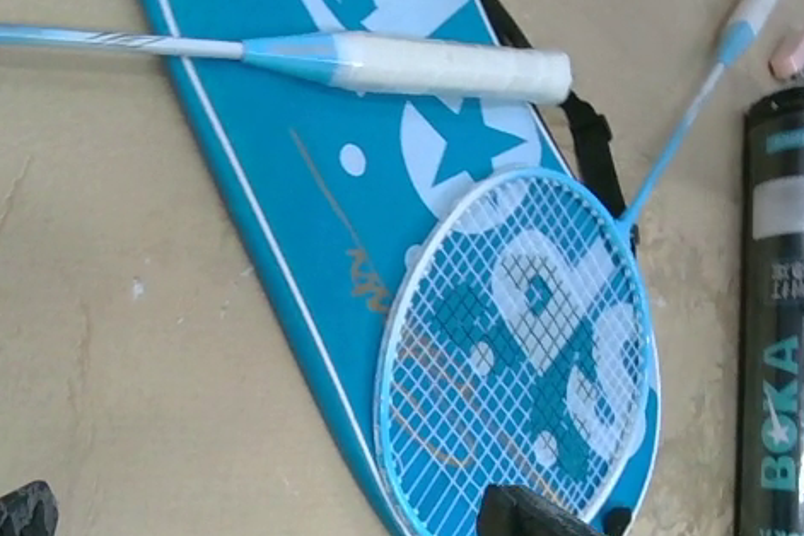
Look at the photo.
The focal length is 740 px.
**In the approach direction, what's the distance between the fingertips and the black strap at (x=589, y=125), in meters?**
0.351 m

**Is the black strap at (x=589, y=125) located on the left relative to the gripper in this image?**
no

